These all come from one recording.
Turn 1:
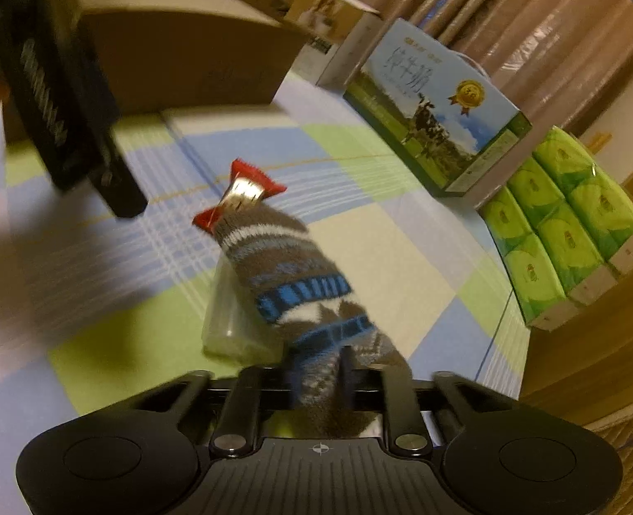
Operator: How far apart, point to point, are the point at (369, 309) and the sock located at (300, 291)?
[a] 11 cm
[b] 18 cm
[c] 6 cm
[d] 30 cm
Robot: a
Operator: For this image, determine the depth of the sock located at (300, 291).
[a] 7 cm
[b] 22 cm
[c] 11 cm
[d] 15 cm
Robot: d
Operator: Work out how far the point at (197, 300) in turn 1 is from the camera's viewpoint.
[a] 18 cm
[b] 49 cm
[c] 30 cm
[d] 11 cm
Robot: a
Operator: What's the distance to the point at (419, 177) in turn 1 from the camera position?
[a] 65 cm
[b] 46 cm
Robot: b
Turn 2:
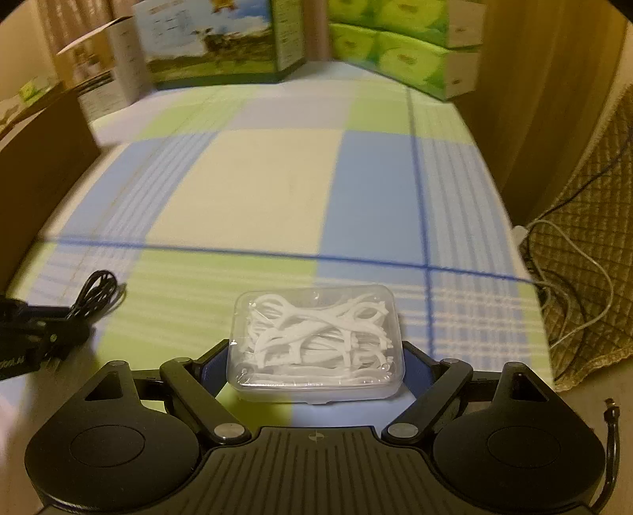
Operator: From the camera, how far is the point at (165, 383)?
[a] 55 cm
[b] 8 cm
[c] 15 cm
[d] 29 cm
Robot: b
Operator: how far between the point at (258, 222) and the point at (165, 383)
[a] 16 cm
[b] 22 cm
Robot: a
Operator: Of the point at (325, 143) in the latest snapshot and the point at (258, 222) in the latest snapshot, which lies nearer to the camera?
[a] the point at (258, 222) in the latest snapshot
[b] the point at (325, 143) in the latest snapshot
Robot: a
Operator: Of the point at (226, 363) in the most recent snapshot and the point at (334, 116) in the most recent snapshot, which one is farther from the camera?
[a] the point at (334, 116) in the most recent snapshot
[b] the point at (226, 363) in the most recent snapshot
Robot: a
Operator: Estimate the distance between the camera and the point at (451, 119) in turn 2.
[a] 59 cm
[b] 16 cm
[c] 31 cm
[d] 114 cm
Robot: c
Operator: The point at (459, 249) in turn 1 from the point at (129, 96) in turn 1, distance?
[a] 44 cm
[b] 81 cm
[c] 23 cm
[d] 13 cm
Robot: a
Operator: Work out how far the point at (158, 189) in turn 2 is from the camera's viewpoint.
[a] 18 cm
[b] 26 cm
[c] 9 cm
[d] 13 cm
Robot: b
